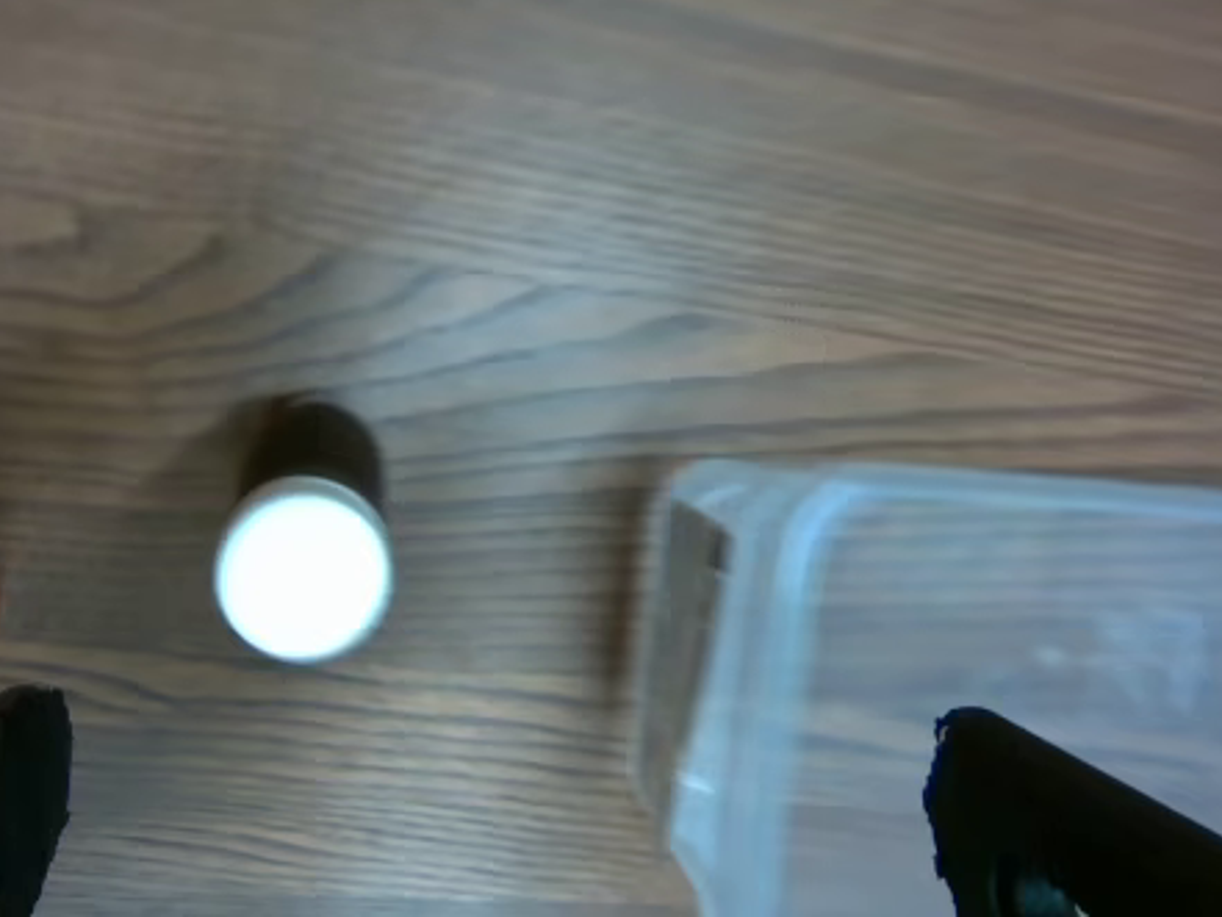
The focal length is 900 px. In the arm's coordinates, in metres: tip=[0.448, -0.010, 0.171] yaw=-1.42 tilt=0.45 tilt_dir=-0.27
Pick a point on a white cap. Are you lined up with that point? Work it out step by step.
White cap: at (306, 566)
Where the gripper would land: (381, 510)
Offset right in the picture ≈ -0.020 m
Offset up in the picture ≈ 0.007 m (measured parallel to the ground, though from here the point appears below the landing spot)
Picture right, in the arm's axes = (cos(yaw), sin(yaw)) = (cos(-1.42), sin(-1.42)) = (0.150, -0.989)
Picture up, in the arm's axes = (-sin(yaw), cos(yaw)) = (0.989, 0.150)
Move = offset right × picture right + offset up × picture up = -0.020 × (0.150, -0.989) + 0.007 × (0.989, 0.150) = (0.004, 0.021) m
New position = tip + move = (0.448, -0.010) + (0.004, 0.021) = (0.452, 0.011) m
Distance to move = √(0.004² + 0.021²) = 0.021 m
Lined up (within 0.02 m)? 0.021 ≥ 0.02, so no
